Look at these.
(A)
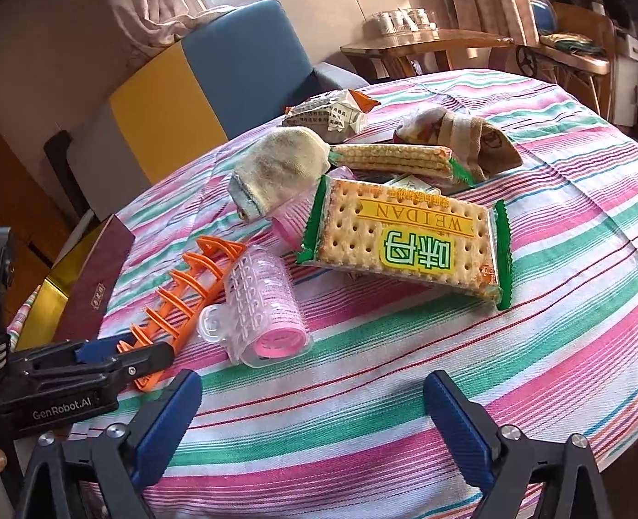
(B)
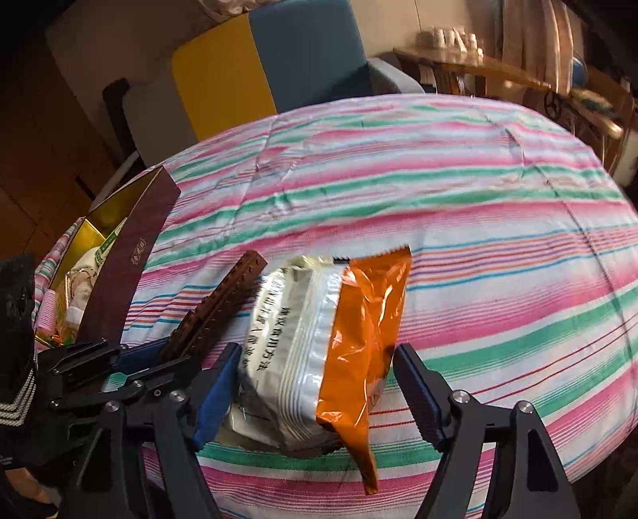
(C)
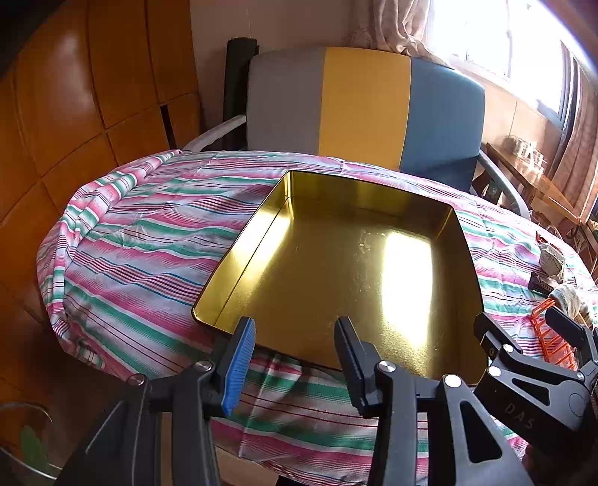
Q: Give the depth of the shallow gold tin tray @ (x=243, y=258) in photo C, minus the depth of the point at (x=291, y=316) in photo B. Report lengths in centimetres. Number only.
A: 16
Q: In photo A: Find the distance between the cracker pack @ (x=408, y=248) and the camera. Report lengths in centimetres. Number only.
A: 12
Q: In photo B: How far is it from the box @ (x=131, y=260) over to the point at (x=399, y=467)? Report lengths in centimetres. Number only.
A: 30
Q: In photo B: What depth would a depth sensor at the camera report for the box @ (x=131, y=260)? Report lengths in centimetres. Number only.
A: 21
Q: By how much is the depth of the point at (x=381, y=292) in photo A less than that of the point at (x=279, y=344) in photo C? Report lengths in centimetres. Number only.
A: 7
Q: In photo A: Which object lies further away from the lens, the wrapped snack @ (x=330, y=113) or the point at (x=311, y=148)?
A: wrapped snack @ (x=330, y=113)
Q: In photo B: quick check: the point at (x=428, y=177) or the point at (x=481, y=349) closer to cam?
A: point at (x=481, y=349)
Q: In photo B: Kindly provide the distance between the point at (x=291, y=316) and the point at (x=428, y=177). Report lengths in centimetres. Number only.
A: 19
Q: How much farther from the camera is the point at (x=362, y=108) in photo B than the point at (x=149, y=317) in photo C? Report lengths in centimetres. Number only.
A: 8
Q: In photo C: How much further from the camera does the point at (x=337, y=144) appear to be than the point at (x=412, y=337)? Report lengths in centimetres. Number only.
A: 70
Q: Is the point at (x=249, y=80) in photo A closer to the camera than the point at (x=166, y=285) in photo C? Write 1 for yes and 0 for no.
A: 0
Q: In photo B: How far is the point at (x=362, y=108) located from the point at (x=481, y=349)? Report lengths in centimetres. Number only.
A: 37
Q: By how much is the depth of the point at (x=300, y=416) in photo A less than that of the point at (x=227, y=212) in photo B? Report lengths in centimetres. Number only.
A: 13
